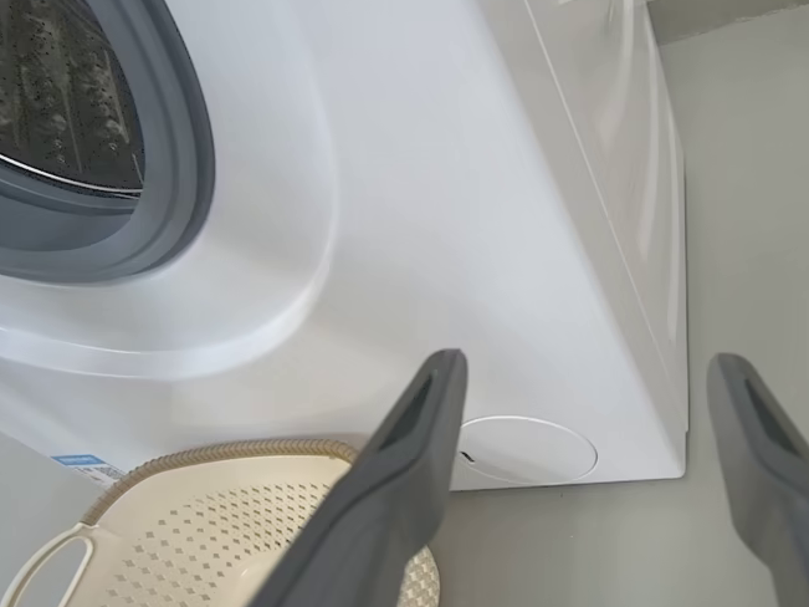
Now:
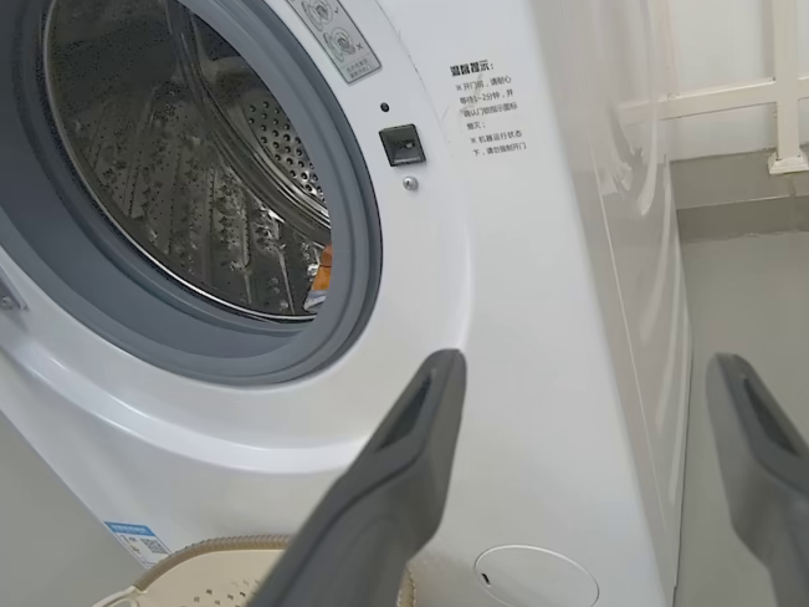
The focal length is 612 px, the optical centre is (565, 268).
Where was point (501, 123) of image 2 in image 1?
out of view
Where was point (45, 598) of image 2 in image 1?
[35, 535]
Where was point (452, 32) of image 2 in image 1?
out of view
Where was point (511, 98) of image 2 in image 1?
out of view
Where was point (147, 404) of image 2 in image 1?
[23, 324]
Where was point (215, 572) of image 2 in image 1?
[176, 491]
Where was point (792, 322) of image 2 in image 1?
[799, 114]
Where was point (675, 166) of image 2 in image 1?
out of view
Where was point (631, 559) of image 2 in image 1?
[628, 411]
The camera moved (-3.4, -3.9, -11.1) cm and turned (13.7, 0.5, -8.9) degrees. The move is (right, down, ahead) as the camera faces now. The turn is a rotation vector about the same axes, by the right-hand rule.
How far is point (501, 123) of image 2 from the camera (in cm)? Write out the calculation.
Same point in image 1: out of view, so can't triangulate
Depth ≈ 29.5 cm
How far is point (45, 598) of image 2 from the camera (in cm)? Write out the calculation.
Same point in image 1: (35, 535)
Lens distortion: too large to triangulate
Depth ≈ 67.0 cm
